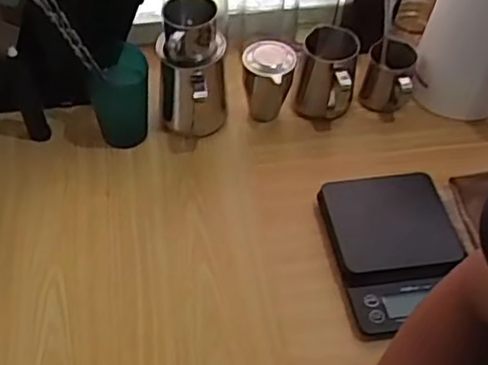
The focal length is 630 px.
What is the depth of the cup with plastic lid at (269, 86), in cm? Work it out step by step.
Edge pixels: (269, 40), (269, 122)
Actual size ≈ 10.3 cm
Size in the image = 122 − 40 = 82 px
Distance = focal length × actual size / size in the image = 630 × 10.3 / 82 = 79.1 cm
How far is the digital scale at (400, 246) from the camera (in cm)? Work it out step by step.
Edge pixels: (342, 180), (391, 337)
Actual size ≈ 17.8 cm
Size in the image = √((391 − 342)² + (337 − 180)²) = 164 px
Distance = focal length × actual size / size in the image = 630 × 17.8 / 164 = 68.4 cm
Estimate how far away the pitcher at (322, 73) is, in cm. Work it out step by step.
Edge pixels: (336, 26), (319, 122)
Actual size ≈ 12.2 cm
Size in the image = √((336 − 319)² + (122 − 26)²) = 97 px
Distance = focal length × actual size / size in the image = 630 × 12.2 / 97 = 79.2 cm
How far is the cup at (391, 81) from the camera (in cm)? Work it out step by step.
Edge pixels: (399, 39), (379, 114)
Actual size ≈ 9.8 cm
Size in the image = √((399 − 379)² + (114 − 39)²) = 78 px
Distance = focal length × actual size / size in the image = 630 × 9.8 / 78 = 79.2 cm
